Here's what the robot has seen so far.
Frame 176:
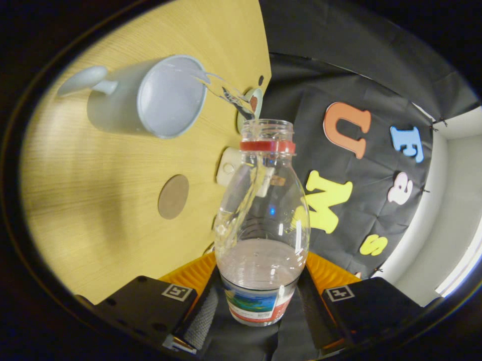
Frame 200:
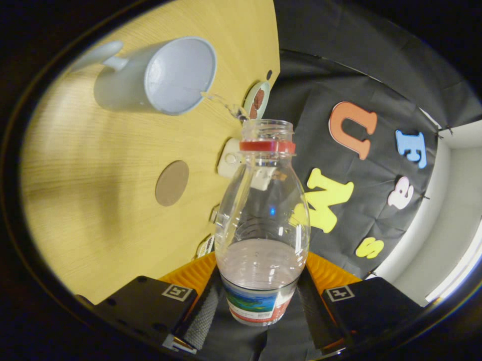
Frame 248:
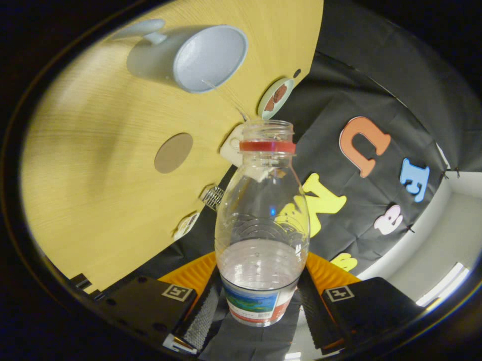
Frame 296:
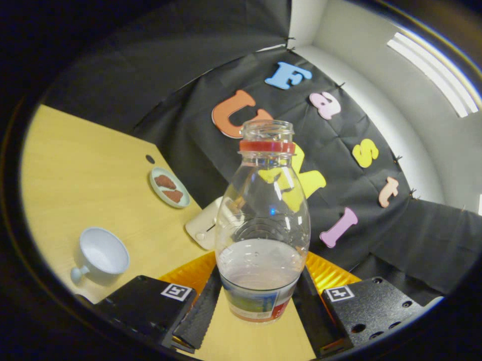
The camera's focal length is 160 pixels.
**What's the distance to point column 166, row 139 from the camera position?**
840 mm

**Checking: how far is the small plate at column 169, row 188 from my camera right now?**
602 mm

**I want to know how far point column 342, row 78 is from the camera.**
943 mm

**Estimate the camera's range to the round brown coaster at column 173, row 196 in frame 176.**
303 mm

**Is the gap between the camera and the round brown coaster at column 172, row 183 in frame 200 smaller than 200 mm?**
no

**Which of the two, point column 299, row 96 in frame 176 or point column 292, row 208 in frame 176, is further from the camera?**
point column 299, row 96 in frame 176

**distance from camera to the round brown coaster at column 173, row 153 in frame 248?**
302 mm

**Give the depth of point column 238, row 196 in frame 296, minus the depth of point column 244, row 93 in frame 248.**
-267 mm

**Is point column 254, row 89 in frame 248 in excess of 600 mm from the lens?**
no

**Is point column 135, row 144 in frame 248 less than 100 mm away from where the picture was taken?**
no

